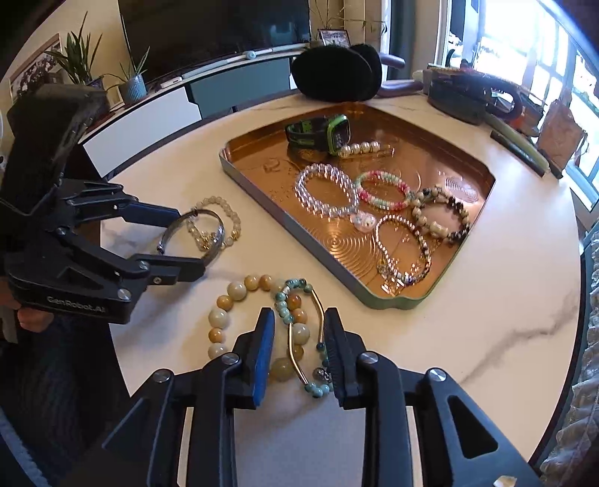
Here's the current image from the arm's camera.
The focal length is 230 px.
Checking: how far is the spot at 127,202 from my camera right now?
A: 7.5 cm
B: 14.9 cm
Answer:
B: 14.9 cm
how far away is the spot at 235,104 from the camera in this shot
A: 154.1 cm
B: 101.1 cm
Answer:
B: 101.1 cm
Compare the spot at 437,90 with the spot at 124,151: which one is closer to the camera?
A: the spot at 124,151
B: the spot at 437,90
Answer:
B: the spot at 437,90
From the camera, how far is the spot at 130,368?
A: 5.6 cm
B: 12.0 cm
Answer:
B: 12.0 cm
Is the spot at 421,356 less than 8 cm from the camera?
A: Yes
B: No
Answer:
B: No
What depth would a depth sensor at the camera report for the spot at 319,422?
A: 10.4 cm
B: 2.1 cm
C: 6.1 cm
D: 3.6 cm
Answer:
A: 10.4 cm
